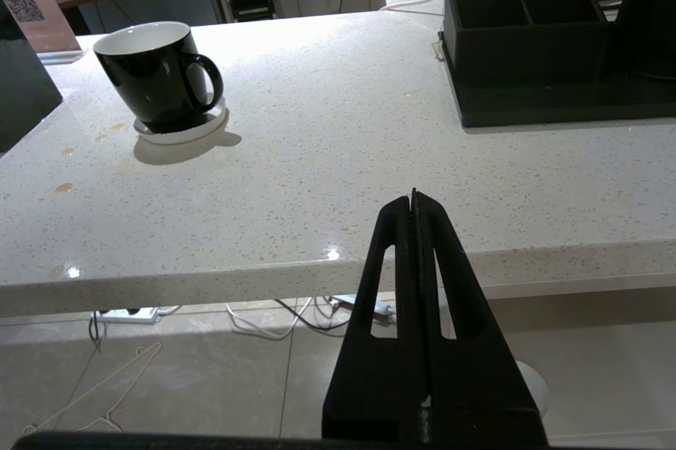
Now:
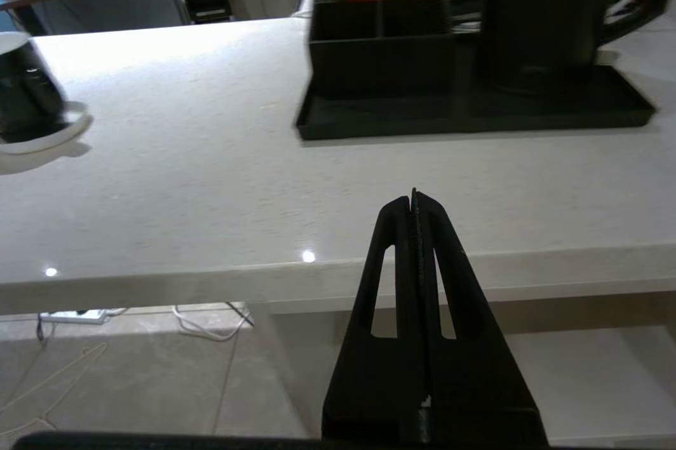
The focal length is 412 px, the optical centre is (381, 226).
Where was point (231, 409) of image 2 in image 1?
[293, 408]
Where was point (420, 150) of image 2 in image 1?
[591, 135]
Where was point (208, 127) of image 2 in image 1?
[360, 115]
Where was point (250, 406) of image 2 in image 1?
[312, 404]
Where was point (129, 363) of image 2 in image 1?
[185, 363]
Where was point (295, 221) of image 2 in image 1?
[498, 207]
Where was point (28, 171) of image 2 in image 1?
[191, 161]
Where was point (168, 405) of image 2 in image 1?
[229, 404]
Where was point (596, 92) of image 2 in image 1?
out of view
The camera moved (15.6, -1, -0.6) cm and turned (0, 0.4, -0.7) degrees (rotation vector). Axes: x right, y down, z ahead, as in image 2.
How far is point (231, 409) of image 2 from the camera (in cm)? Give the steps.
In image 1: (293, 408)
Lens distortion: small
Without the rotation = (293, 408) rotated by (0, -0.4, 0.7) degrees = (288, 407)
Disparity in x = 288 - 231 = 57 px
Pixels from centre = 288 - 381 = -93 px
Depth = (focal length · move right - pixels from centre · move ahead) / disparity = (412 · 15.6 - (-93) · (-0.6)) / 57 = (6427.2 - 55.8) / 57 = 6371.4 / 57 = 111.8 cm
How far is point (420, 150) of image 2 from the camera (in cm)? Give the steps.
In image 1: (591, 135)
Lens distortion: small
Without the rotation = (591, 135) rotated by (0, -0.4, 0.7) degrees = (588, 138)
Disparity in x = 588 - 420 = 168 px
Pixels from centre = 588 - 381 = 207 px
Depth = (focal length · move right - pixels from centre · move ahead) / disparity = (412 · 15.6 - 207 · (-0.6)) / 168 = (6427.2 - (-124.2)) / 168 = 6551.4 / 168 = 39.0 cm
